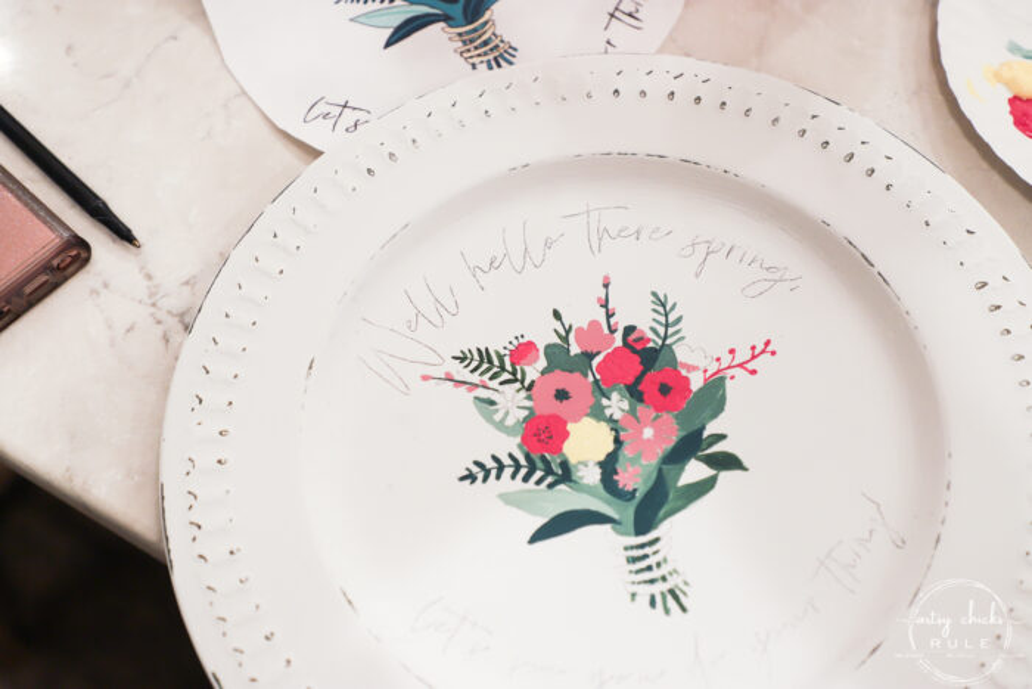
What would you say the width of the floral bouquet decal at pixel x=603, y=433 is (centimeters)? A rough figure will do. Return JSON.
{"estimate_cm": 12}
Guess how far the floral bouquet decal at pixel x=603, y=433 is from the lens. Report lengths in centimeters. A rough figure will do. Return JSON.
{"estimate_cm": 33}
